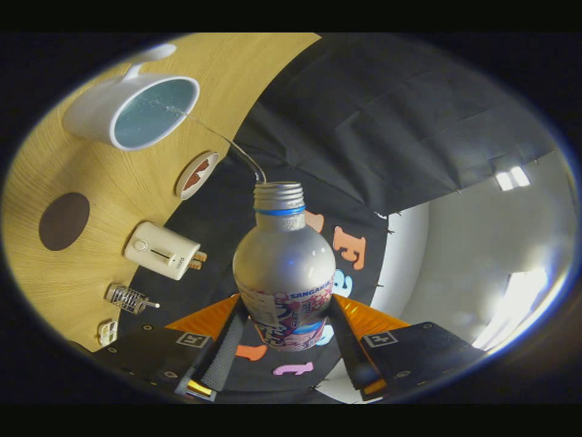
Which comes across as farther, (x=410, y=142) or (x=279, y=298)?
(x=410, y=142)

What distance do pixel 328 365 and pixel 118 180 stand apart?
118.4 cm

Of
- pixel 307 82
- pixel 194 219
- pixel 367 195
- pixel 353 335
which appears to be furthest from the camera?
pixel 367 195

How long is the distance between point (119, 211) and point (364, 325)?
39.8cm

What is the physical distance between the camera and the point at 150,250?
1.237 ft

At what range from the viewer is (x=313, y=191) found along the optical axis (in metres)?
1.022

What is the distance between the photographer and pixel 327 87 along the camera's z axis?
0.570 metres

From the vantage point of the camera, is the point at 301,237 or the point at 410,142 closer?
the point at 301,237

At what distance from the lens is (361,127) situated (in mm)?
690

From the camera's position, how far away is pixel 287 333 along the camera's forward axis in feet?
0.372

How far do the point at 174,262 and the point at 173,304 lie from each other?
1.260ft

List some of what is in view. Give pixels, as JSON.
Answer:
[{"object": "pale wall", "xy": [471, 243]}]

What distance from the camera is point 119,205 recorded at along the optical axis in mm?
249

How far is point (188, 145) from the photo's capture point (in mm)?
401

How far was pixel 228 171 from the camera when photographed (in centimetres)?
89.2

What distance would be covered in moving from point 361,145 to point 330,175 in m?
0.266

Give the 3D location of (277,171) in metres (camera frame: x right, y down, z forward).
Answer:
(-0.067, -0.271, 0.969)

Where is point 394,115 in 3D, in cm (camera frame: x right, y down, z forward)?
(39.9, -45.5, 58.7)
